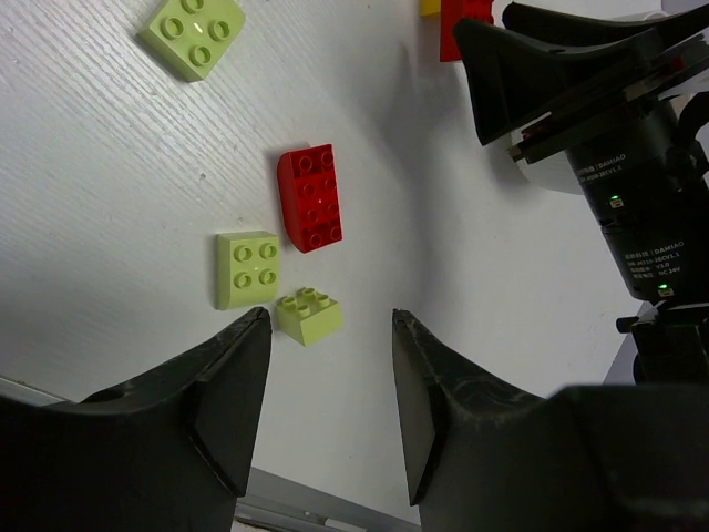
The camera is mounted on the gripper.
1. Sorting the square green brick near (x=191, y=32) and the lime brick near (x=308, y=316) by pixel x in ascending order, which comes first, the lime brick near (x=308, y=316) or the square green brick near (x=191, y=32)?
The square green brick.
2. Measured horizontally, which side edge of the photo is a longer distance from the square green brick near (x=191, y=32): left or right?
Right.
